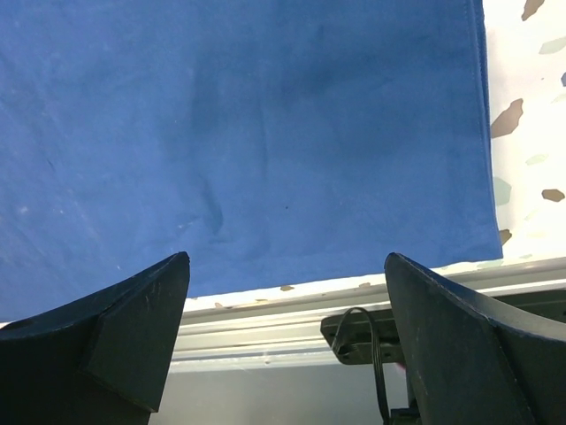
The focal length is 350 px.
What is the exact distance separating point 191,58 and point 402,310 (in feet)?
0.519

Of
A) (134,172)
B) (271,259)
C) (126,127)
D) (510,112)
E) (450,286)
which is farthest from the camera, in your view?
(271,259)

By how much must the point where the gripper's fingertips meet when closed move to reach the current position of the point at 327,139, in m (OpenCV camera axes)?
(0.023, -0.063, 0.053)

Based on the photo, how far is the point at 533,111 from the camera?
0.587ft

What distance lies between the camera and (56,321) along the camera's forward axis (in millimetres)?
75

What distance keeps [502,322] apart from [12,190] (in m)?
0.334

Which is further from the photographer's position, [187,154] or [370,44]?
[187,154]

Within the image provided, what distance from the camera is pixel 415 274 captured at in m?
0.115

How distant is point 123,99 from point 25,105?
0.221 ft

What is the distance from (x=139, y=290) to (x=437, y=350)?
8.7cm

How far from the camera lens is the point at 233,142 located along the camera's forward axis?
212 millimetres

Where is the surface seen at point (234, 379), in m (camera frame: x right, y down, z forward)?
(-0.069, 0.200, 0.430)

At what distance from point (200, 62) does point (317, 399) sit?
40.1 cm

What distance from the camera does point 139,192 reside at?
0.826 ft

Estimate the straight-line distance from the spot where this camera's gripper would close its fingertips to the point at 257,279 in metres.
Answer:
0.149

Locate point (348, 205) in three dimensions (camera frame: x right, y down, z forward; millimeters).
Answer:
(39, -8, 229)

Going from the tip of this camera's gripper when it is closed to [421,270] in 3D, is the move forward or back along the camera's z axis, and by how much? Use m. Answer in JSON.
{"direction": "back", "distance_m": 0.033}

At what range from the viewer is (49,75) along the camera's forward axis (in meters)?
0.197

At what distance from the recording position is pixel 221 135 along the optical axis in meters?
0.210

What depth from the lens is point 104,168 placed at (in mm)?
242

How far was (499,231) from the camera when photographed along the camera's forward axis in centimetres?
23.1

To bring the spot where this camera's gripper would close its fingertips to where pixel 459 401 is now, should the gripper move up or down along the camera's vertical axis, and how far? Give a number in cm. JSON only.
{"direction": "down", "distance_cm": 2.7}

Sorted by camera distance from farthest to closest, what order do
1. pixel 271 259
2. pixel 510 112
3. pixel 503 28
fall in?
1. pixel 271 259
2. pixel 510 112
3. pixel 503 28

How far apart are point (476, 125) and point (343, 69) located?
0.075 metres

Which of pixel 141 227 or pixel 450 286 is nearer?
pixel 450 286

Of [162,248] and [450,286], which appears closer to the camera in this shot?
[450,286]

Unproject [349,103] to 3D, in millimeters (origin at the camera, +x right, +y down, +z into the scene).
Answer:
(32, -61, 186)
